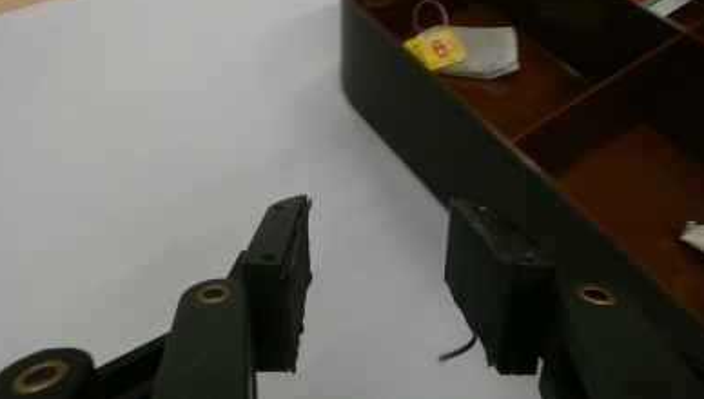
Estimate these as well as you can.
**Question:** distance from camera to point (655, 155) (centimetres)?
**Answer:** 20.9 cm

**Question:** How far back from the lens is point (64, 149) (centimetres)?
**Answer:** 20.2 cm

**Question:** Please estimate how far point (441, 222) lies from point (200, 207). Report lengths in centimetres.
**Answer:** 11.5 cm

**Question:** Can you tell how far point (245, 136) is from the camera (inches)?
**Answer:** 8.2 in

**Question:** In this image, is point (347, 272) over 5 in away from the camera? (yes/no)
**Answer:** yes

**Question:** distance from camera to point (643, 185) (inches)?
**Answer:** 7.8 in

